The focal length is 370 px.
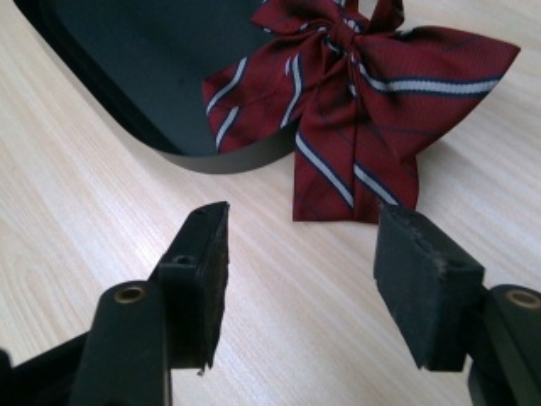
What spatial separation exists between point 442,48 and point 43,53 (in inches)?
11.12

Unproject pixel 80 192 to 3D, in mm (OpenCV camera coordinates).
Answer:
(-125, -7, 238)

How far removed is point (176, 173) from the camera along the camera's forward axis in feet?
0.730

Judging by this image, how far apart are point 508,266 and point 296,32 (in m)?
0.150

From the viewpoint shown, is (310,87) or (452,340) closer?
(452,340)

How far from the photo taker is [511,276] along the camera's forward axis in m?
0.165

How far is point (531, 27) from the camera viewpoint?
0.624 feet

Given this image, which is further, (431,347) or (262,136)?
(262,136)

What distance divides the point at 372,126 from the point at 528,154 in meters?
0.079

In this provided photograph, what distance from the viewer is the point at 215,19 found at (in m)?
0.242

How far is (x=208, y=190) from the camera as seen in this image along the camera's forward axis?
0.703 feet

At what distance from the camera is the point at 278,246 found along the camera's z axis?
7.71 inches

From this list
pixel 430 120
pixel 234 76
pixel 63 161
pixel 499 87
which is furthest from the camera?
pixel 63 161

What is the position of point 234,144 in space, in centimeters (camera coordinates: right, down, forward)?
(-2.0, -3.2, 20.2)

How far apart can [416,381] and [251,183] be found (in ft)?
0.417

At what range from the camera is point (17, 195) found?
251 mm

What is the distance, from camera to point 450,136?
0.187 meters

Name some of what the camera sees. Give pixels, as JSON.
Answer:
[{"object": "bow tie", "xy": [349, 93]}]
